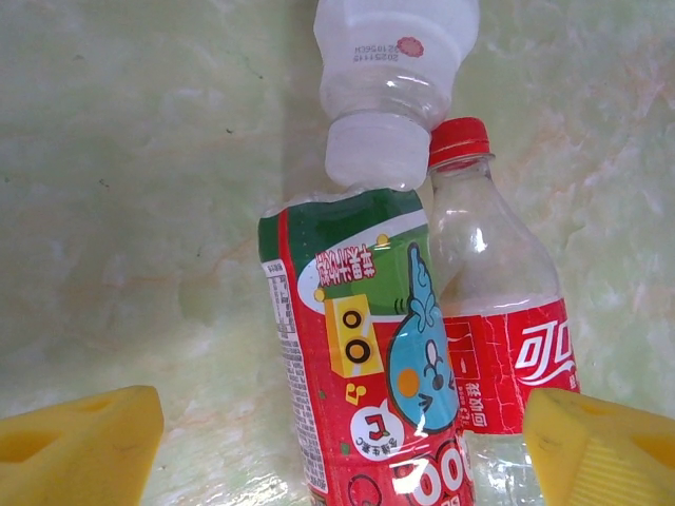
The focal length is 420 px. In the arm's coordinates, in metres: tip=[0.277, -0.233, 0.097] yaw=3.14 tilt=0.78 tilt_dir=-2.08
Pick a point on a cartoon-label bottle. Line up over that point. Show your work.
Cartoon-label bottle: at (359, 391)
Going straight down, the gripper lands at: (277, 360)
Offset right in the picture ≈ 0.019 m
Offset up in the picture ≈ -0.008 m
Picture right, in the arm's axes = (cos(yaw), sin(yaw)) = (cos(3.14), sin(3.14)) = (-1.000, 0.002)
Picture up, in the arm's axes = (-sin(yaw), cos(yaw)) = (-0.002, -1.000)
Move = offset right × picture right + offset up × picture up = 0.019 × (-1.000, 0.002) + (-0.008) × (-0.002, -1.000) = (-0.019, 0.008) m
Target = tip + move = (0.277, -0.233) + (-0.019, 0.008) = (0.258, -0.225) m
Distance to move = √((-0.019)² + 0.008²) = 0.021 m
Lined up before moving (within 0.02 m)? 0.021 ≥ 0.02, so no
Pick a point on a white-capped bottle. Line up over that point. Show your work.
White-capped bottle: at (390, 74)
Going straight down, the gripper lands at: (277, 360)
Offset right in the picture ≈ 0.030 m
Offset up in the picture ≈ 0.099 m
Picture right, in the arm's axes = (cos(yaw), sin(yaw)) = (cos(3.14), sin(3.14)) = (-1.000, 0.002)
Picture up, in the arm's axes = (-sin(yaw), cos(yaw)) = (-0.002, -1.000)
Move = offset right × picture right + offset up × picture up = 0.030 × (-1.000, 0.002) + 0.099 × (-0.002, -1.000) = (-0.030, -0.099) m
Target = tip + move = (0.277, -0.233) + (-0.030, -0.099) = (0.247, -0.332) m
Distance to move = √((-0.030)² + (-0.099)²) = 0.103 m
Lined up before moving (within 0.02 m)? 0.103 ≥ 0.02, so no
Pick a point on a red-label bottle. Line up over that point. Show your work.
Red-label bottle: at (506, 349)
Going straight down, the gripper lands at: (277, 360)
Offset right in the picture ≈ 0.081 m
Offset up in the picture ≈ 0.003 m
Picture right, in the arm's axes = (cos(yaw), sin(yaw)) = (cos(3.14), sin(3.14)) = (-1.000, 0.002)
Picture up, in the arm's axes = (-sin(yaw), cos(yaw)) = (-0.002, -1.000)
Move = offset right × picture right + offset up × picture up = 0.081 × (-1.000, 0.002) + 0.003 × (-0.002, -1.000) = (-0.081, -0.003) m
Target = tip + move = (0.277, -0.233) + (-0.081, -0.003) = (0.196, -0.236) m
Distance to move = √((-0.081)² + (-0.003)²) = 0.081 m
Lined up before moving (within 0.02 m)? 0.081 ≥ 0.02, so no
